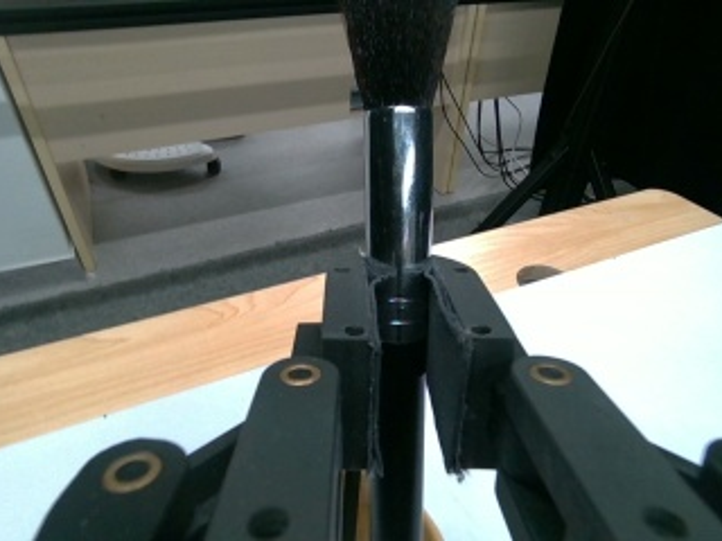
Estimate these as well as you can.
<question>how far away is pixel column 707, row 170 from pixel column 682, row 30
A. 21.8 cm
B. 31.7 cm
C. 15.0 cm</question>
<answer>B</answer>
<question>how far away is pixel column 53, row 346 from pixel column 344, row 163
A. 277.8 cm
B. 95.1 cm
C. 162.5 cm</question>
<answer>C</answer>
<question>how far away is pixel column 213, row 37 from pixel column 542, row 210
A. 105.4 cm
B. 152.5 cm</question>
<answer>A</answer>
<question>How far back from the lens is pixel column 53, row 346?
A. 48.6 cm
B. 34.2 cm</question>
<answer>B</answer>
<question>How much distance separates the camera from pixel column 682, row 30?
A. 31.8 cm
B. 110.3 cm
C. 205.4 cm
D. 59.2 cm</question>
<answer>B</answer>
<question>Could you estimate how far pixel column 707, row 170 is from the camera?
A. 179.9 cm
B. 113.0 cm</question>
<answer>B</answer>
